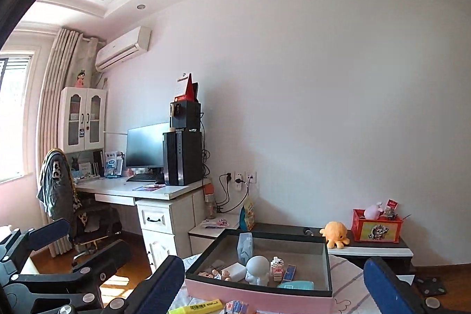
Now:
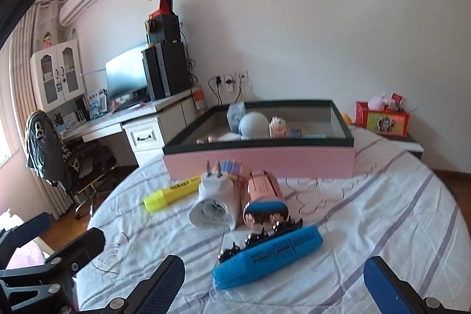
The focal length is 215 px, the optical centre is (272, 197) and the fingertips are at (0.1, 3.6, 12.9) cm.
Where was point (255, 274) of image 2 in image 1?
out of view
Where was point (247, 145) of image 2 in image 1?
[252, 289]
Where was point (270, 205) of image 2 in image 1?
out of view
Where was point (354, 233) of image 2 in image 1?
out of view
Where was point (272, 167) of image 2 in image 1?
[270, 305]
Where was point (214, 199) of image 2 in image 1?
out of view
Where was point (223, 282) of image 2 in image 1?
out of view
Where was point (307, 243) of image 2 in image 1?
out of view
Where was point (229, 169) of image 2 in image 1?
[239, 309]
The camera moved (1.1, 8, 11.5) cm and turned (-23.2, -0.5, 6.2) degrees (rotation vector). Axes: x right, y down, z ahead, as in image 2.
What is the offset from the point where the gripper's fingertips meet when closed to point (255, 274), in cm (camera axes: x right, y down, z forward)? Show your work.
Same point in image 1: out of view, so can't triangulate
Estimated depth ≈ 17.0 cm
Right of the camera ≈ -1.4 cm
Down from the camera ≈ 6.3 cm
Offset = (right, down, depth) - fingertips = (-1.4, 6.3, 17.0) - (0.1, 3.6, 12.9) = (-1.5, 2.7, 4.1) cm
Between the fingers? no
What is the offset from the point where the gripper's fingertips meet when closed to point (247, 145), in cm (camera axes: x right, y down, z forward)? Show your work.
Same point in image 1: (252, 289)
Lens distortion: too large to triangulate
Estimated depth ≈ 27.7 cm
Right of the camera ≈ -3.2 cm
Down from the camera ≈ -6.9 cm
Offset = (right, down, depth) - fingertips = (-3.2, -6.9, 27.7) - (0.1, 3.6, 12.9) = (-3.3, -10.5, 14.8) cm
Between the fingers? no
